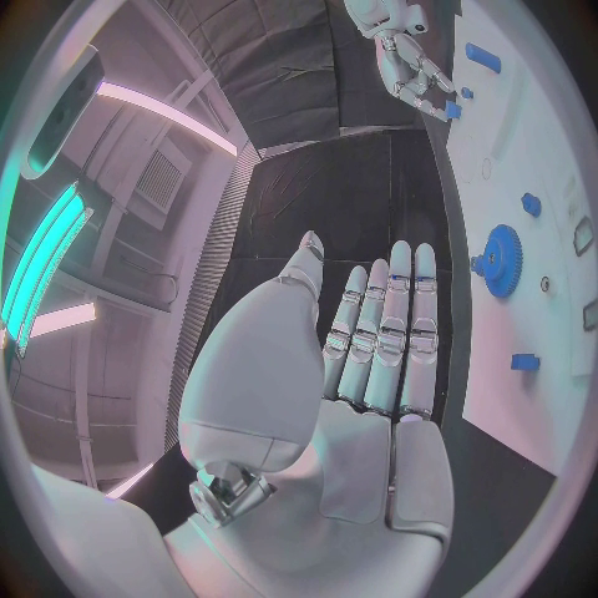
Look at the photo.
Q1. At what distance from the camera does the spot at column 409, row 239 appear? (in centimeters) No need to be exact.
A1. about 62 centimeters

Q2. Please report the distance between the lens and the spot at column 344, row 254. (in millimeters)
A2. about 775 millimeters

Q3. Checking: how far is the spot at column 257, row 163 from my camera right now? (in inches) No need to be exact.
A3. about 52 inches

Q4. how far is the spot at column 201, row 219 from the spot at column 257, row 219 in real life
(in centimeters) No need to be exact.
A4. about 90 centimeters

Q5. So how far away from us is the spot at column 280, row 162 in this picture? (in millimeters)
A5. about 1170 millimeters

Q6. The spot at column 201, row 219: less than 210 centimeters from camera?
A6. yes

